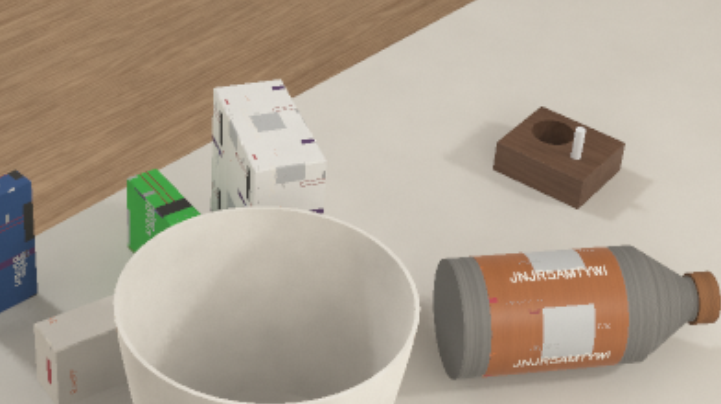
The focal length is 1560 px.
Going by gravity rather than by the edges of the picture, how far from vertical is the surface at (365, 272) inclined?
8 deg
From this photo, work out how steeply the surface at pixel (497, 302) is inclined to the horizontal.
36 deg
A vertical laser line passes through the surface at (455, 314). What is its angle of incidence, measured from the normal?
89 deg
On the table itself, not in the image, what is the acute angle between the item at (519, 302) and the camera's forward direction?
76 deg
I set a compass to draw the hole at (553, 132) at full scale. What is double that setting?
2.9 centimeters
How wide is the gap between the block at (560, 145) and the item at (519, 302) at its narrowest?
9.8 centimeters
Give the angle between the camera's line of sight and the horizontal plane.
37 deg
